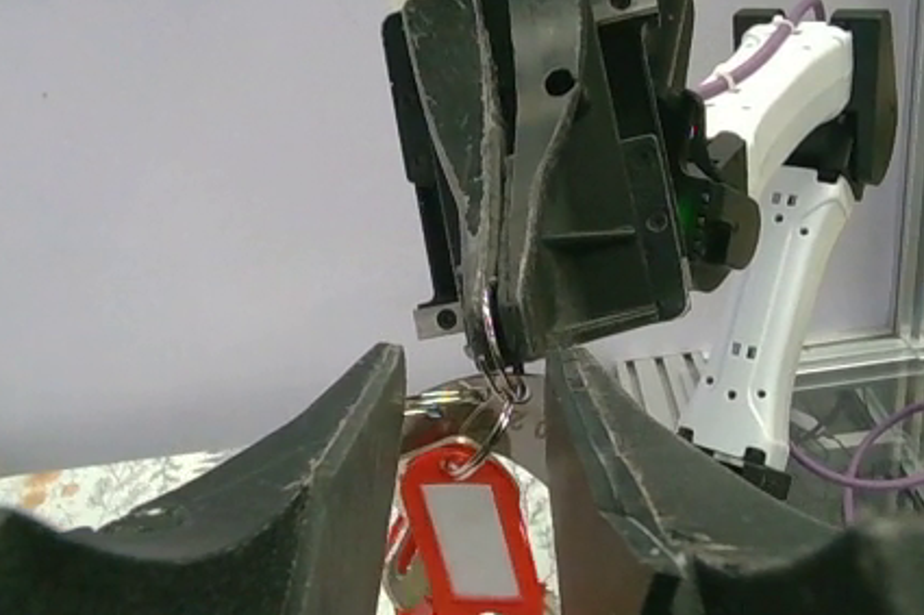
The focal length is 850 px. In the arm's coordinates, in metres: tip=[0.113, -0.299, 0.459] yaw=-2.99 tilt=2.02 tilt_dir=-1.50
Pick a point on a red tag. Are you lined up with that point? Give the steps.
Red tag: pixel (468, 550)
Spot straight below the gripper: (469, 373)
Error right in the picture ~ -0.005 m
Error up in the picture ~ -0.009 m
Picture right, in the arm's axes = (cos(yaw), sin(yaw)) = (cos(-2.99), sin(-2.99)) = (-0.989, -0.151)
Picture up, in the arm's axes = (-sin(yaw), cos(yaw)) = (0.151, -0.989)
Move = error right * picture right + error up * picture up = -0.005 * (-0.989, -0.151) + (-0.009) * (0.151, -0.989) = (0.004, 0.010) m
New position = tip + move = (0.113, -0.299) + (0.004, 0.010) = (0.117, -0.289) m
Distance to move = sqrt(0.004**2 + 0.010**2) = 0.011 m
Lined up (within 0.02 m)? 0.011 < 0.02, so yes
